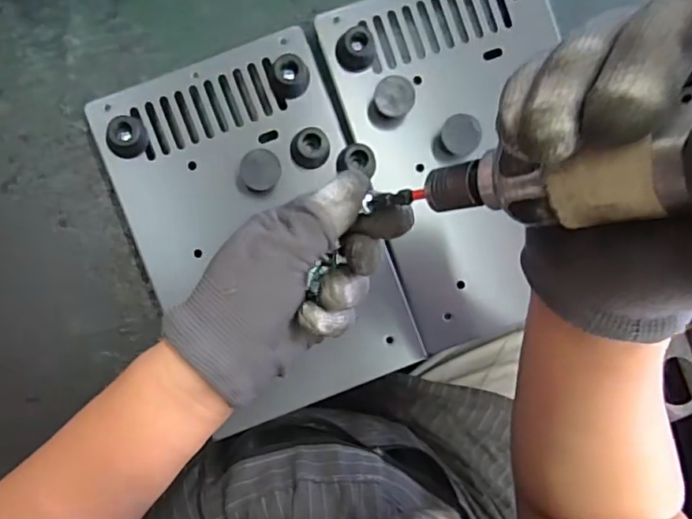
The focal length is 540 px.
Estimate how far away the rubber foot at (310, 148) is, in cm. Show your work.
Edge pixels: (310, 126), (310, 169)
True span ≈ 2.7 cm
Apparent span = 169 - 126 = 43 px
Distance = focal length * true span / apparent span = 540 * 2.7 / 43 = 33.9 cm
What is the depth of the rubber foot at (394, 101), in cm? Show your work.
Edge pixels: (392, 74), (392, 127)
True span ≈ 3.3 cm
Apparent span = 127 - 74 = 53 px
Distance = focal length * true span / apparent span = 540 * 3.3 / 53 = 33.6 cm
